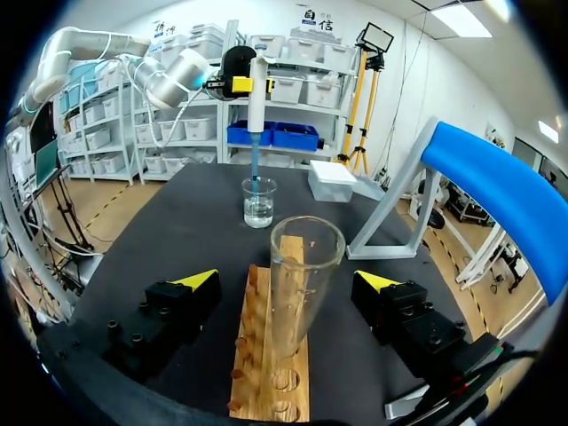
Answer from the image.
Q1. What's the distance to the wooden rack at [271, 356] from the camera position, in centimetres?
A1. 11.0 centimetres

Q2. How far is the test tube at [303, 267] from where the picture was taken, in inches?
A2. 2.7 inches

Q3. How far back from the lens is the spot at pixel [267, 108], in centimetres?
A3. 197.2 centimetres

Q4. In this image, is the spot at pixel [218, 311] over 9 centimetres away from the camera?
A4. Yes

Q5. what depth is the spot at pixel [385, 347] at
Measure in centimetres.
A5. 17.5 centimetres

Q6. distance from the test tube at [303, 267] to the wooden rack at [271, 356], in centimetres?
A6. 10.2 centimetres

